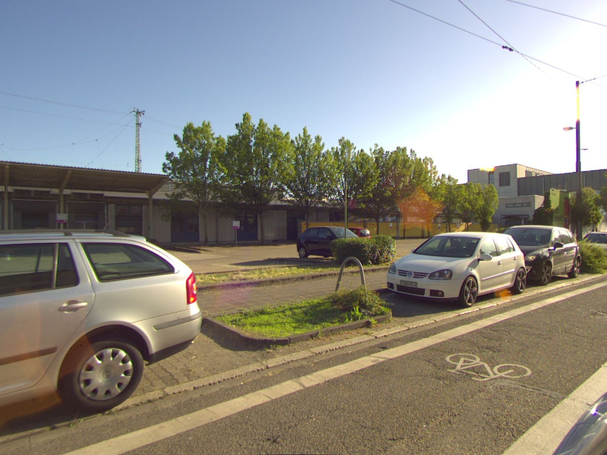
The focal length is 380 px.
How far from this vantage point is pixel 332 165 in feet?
109

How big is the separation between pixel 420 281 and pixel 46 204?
85.7 feet

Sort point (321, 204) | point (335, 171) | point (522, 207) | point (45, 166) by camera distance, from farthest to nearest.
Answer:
point (522, 207) → point (321, 204) → point (335, 171) → point (45, 166)

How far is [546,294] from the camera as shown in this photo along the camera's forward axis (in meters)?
8.82

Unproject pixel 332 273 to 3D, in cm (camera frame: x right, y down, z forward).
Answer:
(81, 123, 1049)

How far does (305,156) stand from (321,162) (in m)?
2.66

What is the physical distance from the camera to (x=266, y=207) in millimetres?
32049

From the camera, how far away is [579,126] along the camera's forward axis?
23721mm

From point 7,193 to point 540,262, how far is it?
29.2 m

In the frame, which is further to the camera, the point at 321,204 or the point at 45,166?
the point at 321,204

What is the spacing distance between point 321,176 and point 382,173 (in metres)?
8.74

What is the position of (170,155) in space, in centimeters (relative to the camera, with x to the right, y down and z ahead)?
(-965, -507, 2719)

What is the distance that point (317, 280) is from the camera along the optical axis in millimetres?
9790

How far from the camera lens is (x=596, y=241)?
15017 millimetres

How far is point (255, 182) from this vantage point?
1320 inches

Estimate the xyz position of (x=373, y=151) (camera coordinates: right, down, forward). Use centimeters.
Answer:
(752, -791, 4087)

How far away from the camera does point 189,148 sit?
85.9 ft

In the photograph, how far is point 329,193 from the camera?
39384mm

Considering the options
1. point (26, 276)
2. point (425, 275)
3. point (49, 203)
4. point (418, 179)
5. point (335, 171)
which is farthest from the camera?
point (418, 179)

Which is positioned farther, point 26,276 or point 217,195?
point 217,195

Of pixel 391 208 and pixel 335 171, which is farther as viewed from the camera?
pixel 391 208

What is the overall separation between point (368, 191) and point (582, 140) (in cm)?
1795

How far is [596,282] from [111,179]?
26.8 m
